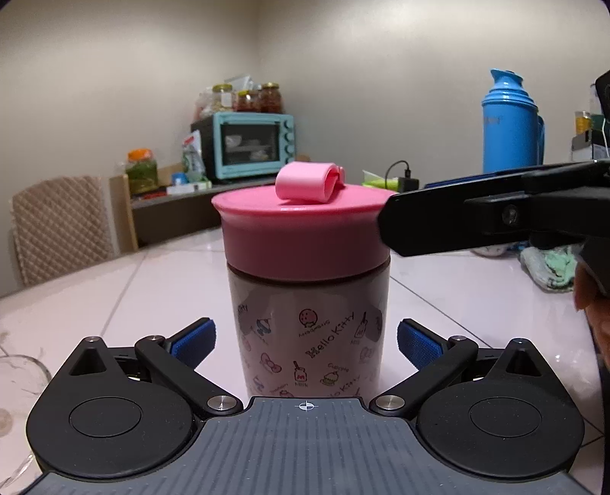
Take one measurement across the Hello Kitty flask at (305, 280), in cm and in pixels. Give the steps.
True size ≈ 7.2 cm
Opposite edges: (229, 278), (388, 283)
Apparent size = sqrt((388 - 229)^2 + (283 - 278)^2) = 159 px
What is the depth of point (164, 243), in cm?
55.1
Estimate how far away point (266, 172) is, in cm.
128.2
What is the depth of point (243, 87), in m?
1.188
